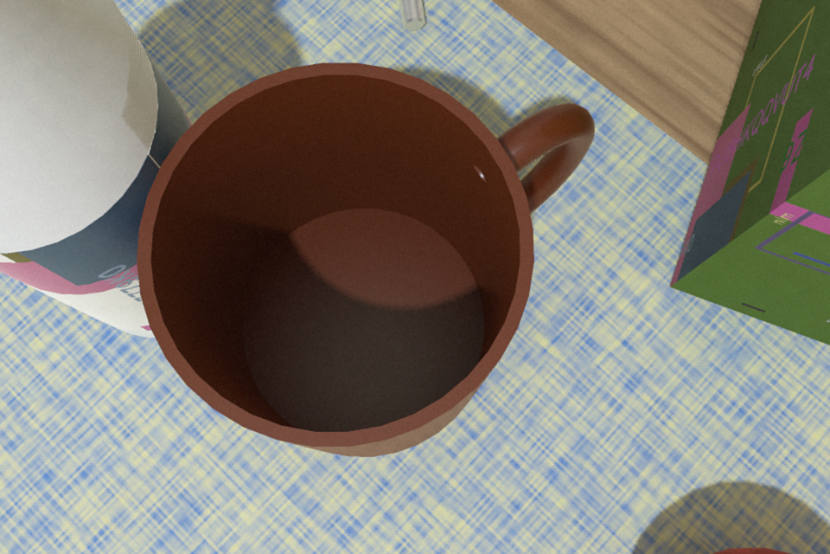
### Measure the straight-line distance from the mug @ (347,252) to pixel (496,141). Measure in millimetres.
108 millimetres.

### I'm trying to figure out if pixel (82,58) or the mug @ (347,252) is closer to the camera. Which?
Pixel (82,58).

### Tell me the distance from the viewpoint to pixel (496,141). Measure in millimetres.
190 millimetres.

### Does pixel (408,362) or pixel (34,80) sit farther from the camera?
Pixel (408,362).

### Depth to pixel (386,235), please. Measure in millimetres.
289 millimetres.

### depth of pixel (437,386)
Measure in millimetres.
278 millimetres.

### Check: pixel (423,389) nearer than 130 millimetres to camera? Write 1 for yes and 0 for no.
0

